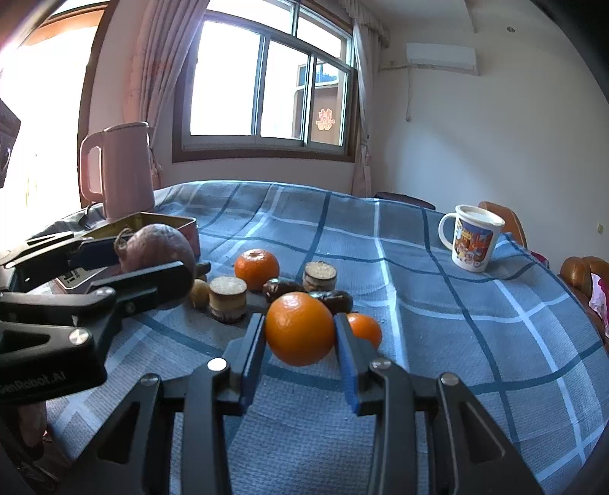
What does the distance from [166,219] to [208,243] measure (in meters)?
0.078

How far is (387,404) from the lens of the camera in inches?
2.20

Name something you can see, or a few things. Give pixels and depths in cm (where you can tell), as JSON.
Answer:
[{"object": "table", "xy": [457, 343], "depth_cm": 17.4}, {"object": "printed mug", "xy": [472, 238], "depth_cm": 29.6}, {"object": "tin", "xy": [169, 220]}, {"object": "pink jug", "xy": [122, 170], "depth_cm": 37.5}]

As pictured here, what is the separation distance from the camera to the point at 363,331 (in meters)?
0.152

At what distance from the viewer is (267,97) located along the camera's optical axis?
4.651 feet

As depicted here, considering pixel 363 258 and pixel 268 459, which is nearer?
pixel 268 459

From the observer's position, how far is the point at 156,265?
10.1cm

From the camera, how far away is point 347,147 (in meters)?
2.213

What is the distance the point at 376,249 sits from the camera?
0.353 meters

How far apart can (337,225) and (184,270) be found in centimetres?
35.7

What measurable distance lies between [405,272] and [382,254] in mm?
49

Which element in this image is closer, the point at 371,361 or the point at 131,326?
the point at 371,361

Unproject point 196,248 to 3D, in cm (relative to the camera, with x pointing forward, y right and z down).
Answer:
(29.2, -13.4, -1.6)

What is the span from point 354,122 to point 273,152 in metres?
1.177

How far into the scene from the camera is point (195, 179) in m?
1.208

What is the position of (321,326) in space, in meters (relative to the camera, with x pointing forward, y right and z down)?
(0.104, 0.011, 0.030)

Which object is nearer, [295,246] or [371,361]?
[371,361]

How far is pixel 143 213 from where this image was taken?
322 mm
